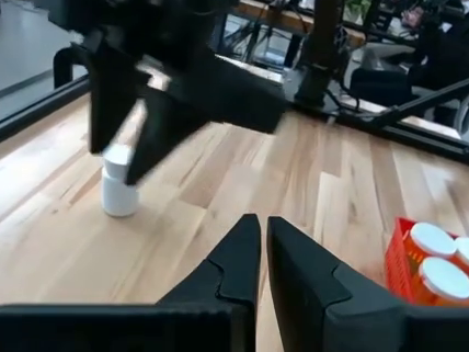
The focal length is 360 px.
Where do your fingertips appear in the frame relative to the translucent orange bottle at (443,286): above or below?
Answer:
Above
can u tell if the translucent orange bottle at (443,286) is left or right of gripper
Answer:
Right
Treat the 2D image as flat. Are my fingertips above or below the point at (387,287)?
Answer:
Above
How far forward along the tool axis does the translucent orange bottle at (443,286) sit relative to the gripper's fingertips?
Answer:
0.166 m
